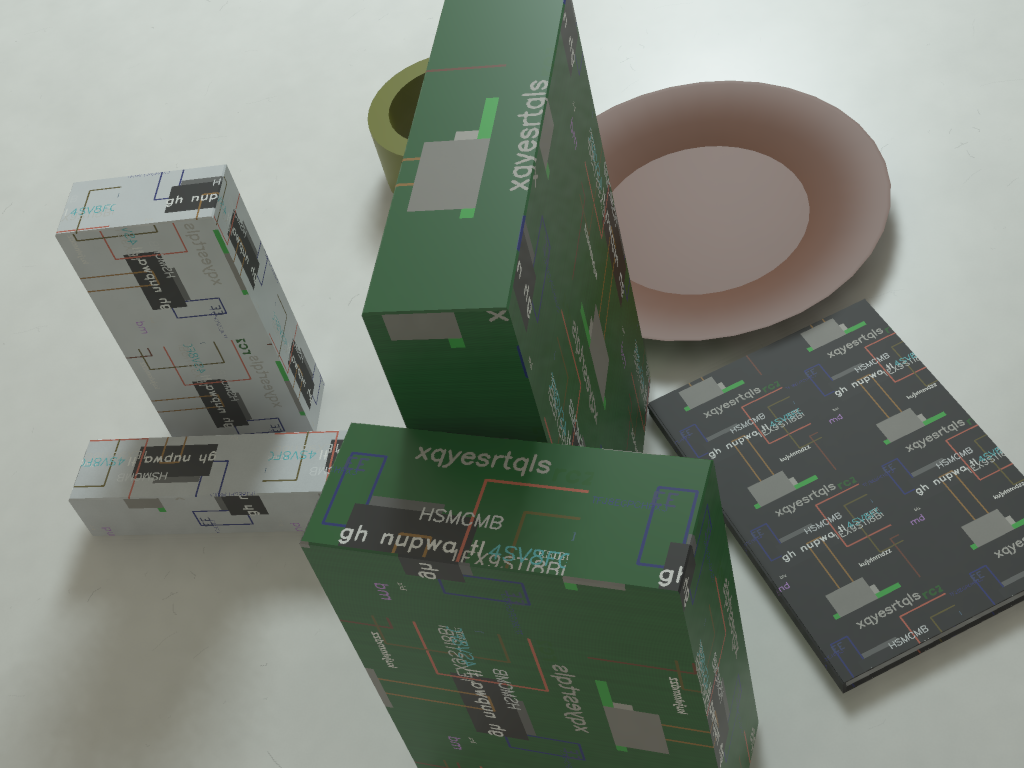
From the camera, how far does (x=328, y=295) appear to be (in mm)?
981

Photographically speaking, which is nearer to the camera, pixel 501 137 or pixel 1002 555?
pixel 501 137

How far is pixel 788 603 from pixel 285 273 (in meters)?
0.406

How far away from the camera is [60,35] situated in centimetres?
123.2

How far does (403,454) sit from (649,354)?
1.010 ft

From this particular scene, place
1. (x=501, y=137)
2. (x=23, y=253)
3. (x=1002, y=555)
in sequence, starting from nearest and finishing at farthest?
(x=501, y=137) → (x=1002, y=555) → (x=23, y=253)

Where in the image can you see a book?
(857,491)

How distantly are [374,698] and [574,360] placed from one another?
0.722 ft

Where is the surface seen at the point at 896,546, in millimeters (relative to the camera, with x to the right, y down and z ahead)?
(188, 79, 772)

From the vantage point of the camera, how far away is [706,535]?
23.07 inches

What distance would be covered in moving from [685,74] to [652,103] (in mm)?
51

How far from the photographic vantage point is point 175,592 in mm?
855

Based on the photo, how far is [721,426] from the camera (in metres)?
0.841

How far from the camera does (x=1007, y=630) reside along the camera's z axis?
2.433ft

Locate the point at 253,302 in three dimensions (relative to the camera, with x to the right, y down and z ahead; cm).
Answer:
(-13.5, -4.2, 82.4)

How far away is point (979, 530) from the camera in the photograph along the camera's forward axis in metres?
0.768

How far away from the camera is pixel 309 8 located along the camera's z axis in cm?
118.7

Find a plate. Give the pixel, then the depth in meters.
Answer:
(739, 204), 0.955 meters

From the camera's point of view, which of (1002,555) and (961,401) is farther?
(961,401)
